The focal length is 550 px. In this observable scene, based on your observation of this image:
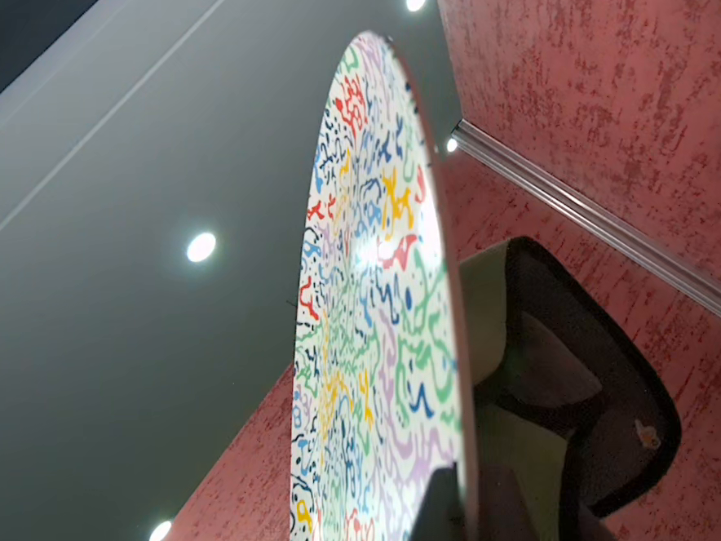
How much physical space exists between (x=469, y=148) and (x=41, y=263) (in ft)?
5.065

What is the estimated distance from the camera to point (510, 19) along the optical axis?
1.880 ft

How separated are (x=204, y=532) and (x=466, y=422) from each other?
897mm

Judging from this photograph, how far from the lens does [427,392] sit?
0.120 meters

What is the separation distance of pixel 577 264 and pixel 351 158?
71.9cm

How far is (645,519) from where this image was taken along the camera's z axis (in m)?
0.729

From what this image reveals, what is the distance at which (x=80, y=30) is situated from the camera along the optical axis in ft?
5.367

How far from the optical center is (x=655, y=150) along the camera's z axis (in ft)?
1.902

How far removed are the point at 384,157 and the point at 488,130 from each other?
30.22 inches

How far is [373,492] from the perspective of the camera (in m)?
0.176

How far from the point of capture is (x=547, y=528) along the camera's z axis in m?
0.203

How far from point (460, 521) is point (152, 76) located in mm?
1956

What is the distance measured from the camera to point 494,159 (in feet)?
2.956

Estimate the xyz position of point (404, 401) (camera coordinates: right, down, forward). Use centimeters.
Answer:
(1.2, 2.9, 14.2)

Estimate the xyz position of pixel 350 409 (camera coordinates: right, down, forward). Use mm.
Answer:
(-1, 45, 211)

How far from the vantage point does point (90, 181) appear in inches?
74.35

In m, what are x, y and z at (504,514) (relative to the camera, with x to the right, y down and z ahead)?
(0.022, 0.033, 0.083)
